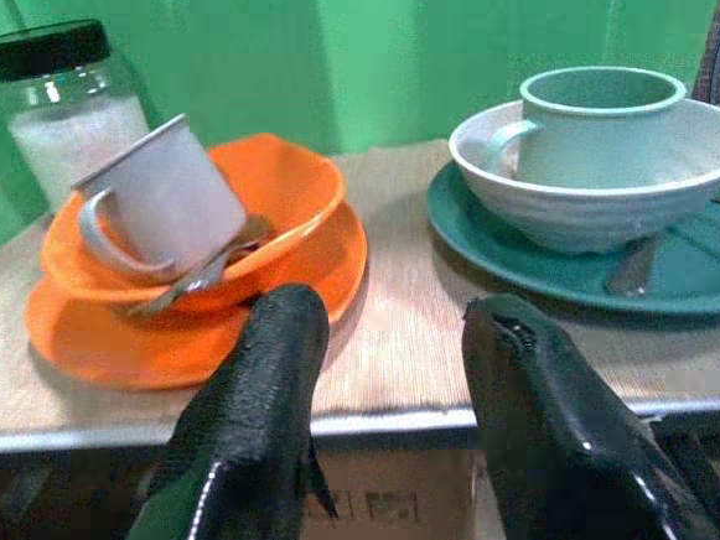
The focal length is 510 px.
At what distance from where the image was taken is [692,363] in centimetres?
23.4

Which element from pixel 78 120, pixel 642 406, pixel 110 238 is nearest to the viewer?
pixel 642 406

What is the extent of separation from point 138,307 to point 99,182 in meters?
0.090

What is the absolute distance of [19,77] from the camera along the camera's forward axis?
368 millimetres

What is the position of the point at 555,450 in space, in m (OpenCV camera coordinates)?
(0.024, 0.022, 0.062)

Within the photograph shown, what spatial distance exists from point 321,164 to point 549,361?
0.919 feet

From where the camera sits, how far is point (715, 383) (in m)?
0.224

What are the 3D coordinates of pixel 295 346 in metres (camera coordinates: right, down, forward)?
(-0.009, 0.011, 0.073)

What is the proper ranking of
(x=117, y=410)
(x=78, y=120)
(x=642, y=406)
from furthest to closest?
(x=78, y=120), (x=117, y=410), (x=642, y=406)

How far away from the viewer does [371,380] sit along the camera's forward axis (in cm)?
25.0

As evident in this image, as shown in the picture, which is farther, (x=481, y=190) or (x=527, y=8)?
(x=527, y=8)

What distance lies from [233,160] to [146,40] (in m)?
0.169

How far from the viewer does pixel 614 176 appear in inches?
10.52

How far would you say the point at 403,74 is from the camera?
459 mm

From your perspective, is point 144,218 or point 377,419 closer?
point 377,419

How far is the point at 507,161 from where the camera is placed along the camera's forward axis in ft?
1.014

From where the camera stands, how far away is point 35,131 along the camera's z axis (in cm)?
39.1

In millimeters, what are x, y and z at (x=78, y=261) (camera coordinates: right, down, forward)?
(-161, -5, 285)

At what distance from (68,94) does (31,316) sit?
0.190 metres

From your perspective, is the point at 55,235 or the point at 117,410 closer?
the point at 117,410

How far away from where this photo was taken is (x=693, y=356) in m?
0.237

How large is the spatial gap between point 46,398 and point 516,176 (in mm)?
295

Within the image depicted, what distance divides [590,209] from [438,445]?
0.441 feet
